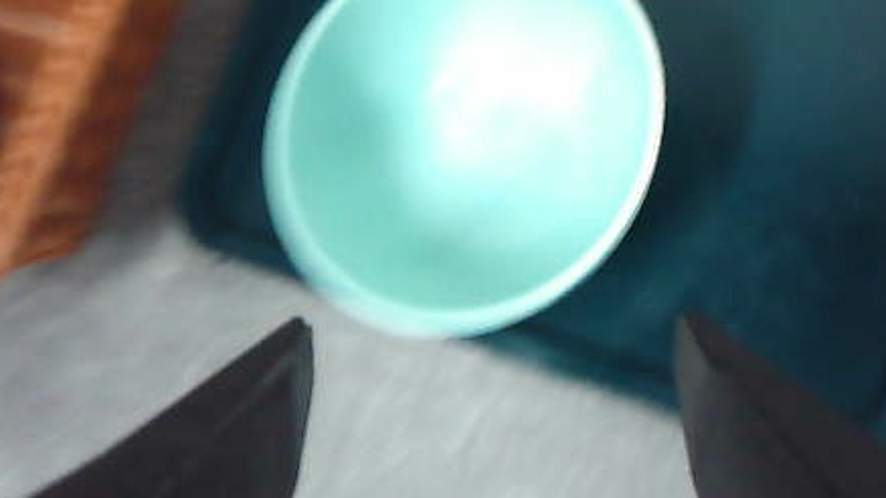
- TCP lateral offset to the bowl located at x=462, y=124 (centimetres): 1 left
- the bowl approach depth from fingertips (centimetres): 20
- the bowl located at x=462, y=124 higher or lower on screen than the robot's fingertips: higher
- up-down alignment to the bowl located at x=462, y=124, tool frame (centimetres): 4 down
